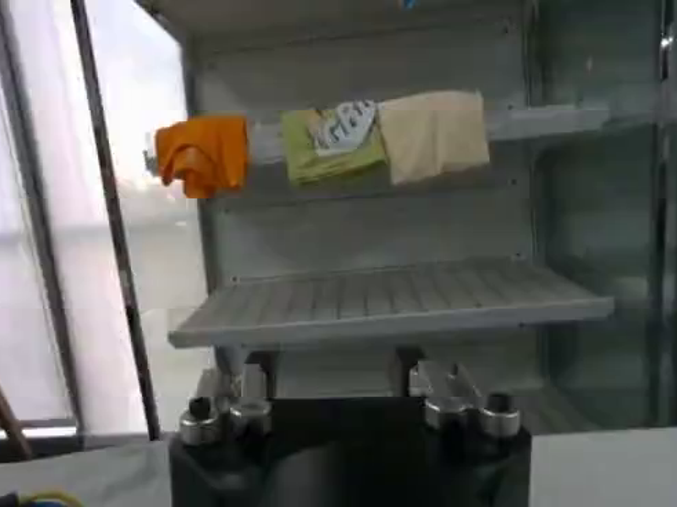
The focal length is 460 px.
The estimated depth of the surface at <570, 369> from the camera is 4 feet.
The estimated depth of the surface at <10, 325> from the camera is 5 feet.
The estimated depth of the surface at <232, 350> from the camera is 4 feet.
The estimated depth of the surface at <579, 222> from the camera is 4 feet.
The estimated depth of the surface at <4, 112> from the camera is 5 feet.
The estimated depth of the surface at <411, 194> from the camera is 4 feet.
